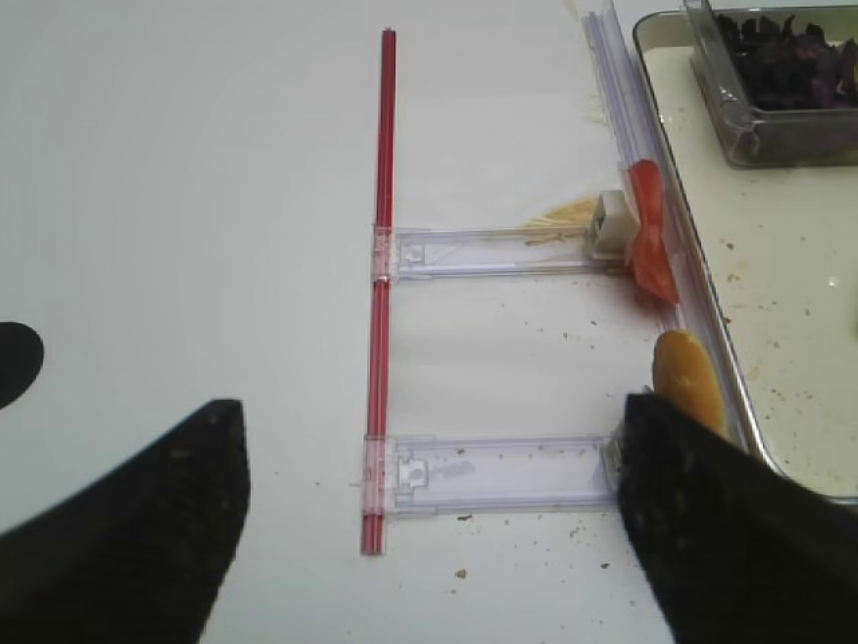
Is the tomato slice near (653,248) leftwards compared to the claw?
No.
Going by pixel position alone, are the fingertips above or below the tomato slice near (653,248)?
Below.
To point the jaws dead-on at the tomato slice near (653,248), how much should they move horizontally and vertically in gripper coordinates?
Right 12.0 cm, down 3.7 cm.
